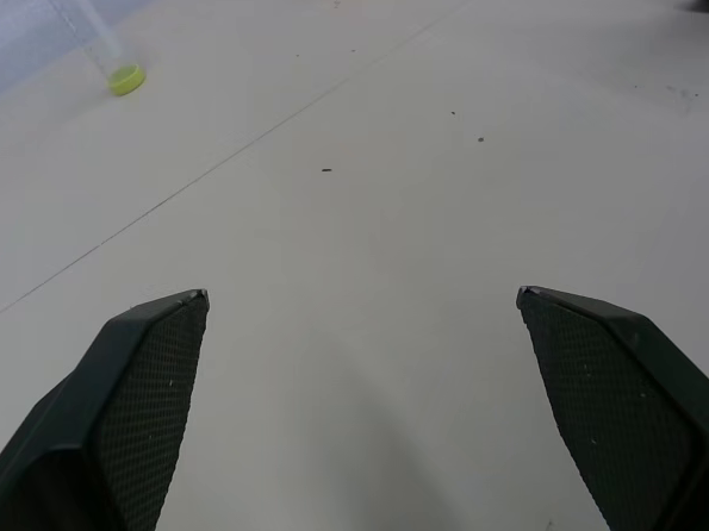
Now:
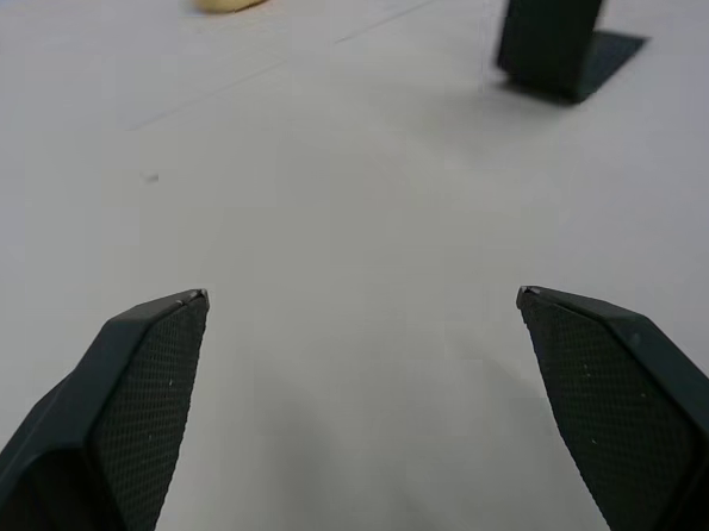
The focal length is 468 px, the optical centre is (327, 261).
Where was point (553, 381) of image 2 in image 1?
on the gripper
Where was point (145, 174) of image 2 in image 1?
[321, 160]
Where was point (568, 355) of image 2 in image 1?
on the gripper
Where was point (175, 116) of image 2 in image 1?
[335, 97]
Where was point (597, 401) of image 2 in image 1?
on the gripper
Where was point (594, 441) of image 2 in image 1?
on the gripper
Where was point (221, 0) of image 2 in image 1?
out of view
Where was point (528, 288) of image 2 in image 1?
on the gripper
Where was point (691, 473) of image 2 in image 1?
on the gripper
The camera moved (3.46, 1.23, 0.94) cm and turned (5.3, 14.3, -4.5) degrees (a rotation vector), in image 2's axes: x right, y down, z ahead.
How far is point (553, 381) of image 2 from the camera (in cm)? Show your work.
In image 1: it moves with the camera, so can't triangulate
Estimated depth: about 8.9 cm
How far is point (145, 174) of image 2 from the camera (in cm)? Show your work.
In image 1: (321, 160)
Lens distortion: small
Corrected for the turn = (321, 160) rotated by (-5.3, -14.3, 4.5) degrees = (209, 197)
Shift in x = 209 - 145 = 64 px
Pixels from centre = 209 - 327 = -118 px
Depth = (focal length * move right - pixels from centre * move ahead) / shift = (468 * 3.46 - (-118) * 0.94) / 64 = (1619.28 - (-110.92)) / 64 = 1730.2 / 64 = 27.0 cm
